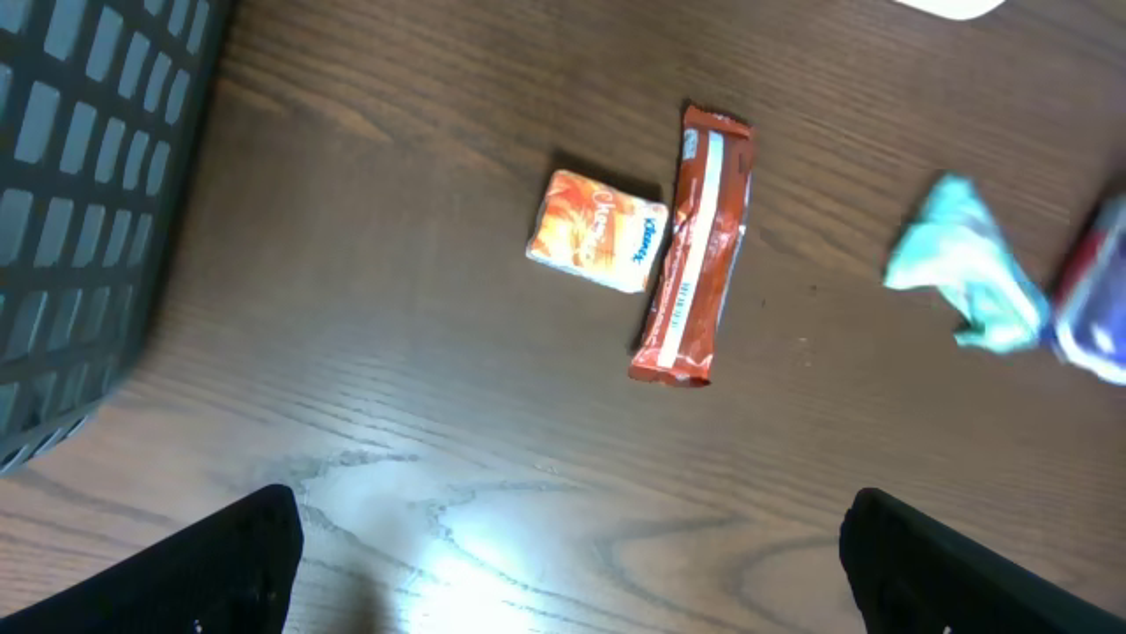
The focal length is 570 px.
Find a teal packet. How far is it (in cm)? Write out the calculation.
Position in the image: (952, 256)
Opposite edges: (913, 221), (1044, 326)
Apparent span = √((1044 - 913)² + (326 - 221)²) = 168 px
Actual span ≈ 11.6 cm
Depth = focal length · actual span / apparent span = 570 · 11.6 / 168 = 39.4 cm
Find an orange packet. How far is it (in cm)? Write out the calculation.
Position in the image: (674, 354)
Opposite edges: (669, 384), (727, 117)
Apparent span = √((727 - 669)² + (384 - 117)²) = 273 px
Actual span ≈ 17.2 cm
Depth = focal length · actual span / apparent span = 570 · 17.2 / 273 = 35.9 cm
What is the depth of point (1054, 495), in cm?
42.3
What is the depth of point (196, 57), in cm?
30.2
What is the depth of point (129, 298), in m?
0.300
